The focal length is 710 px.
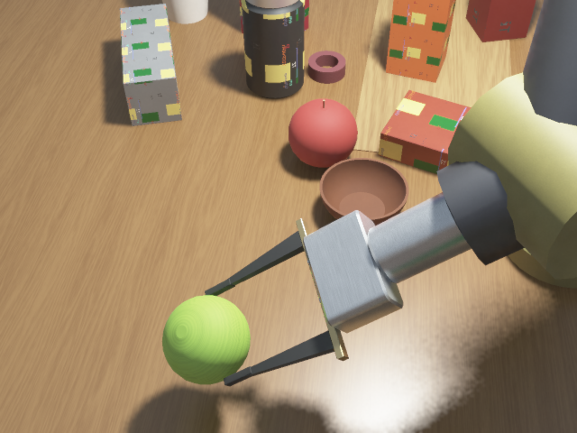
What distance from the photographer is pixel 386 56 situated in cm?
102.8

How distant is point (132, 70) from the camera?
2.932 feet

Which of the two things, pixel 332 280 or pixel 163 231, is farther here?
pixel 163 231

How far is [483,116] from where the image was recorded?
1.608 ft

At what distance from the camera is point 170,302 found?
729 millimetres

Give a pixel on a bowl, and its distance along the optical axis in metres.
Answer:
(363, 188), 0.832 metres

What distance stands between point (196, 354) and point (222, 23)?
0.670 metres

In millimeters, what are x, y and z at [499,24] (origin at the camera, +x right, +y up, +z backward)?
(308, 279, -1032)

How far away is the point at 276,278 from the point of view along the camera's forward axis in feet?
2.459

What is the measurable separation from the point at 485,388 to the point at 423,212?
23.1 centimetres

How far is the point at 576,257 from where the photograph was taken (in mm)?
477

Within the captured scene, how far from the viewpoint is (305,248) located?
564mm

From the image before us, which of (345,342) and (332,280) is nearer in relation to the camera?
(332,280)

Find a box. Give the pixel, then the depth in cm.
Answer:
(149,65), 90.2 cm

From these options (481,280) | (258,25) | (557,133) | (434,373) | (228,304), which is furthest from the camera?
(258,25)

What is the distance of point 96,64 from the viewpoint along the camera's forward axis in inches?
40.29

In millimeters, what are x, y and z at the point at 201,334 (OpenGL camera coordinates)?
(-69, -94, -564)

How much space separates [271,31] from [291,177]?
0.186 m

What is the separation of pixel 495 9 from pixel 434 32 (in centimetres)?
14.3
